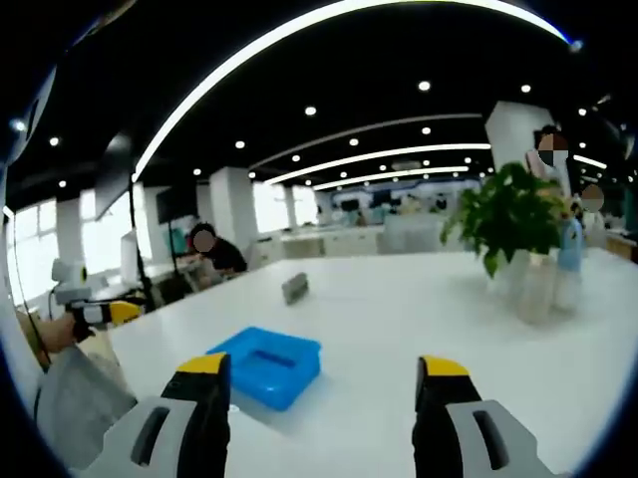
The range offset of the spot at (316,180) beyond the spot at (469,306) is 5107 mm.
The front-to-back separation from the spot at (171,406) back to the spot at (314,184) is 5489 mm.
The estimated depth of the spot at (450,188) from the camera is 4430 mm.
